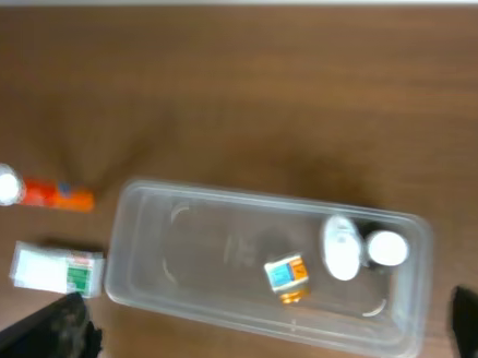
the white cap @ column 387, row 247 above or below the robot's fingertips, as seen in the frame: above
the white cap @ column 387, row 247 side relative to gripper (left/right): right
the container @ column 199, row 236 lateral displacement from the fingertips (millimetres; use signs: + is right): -77
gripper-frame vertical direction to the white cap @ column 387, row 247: down
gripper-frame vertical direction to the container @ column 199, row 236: down
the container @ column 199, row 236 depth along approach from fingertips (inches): 12.9
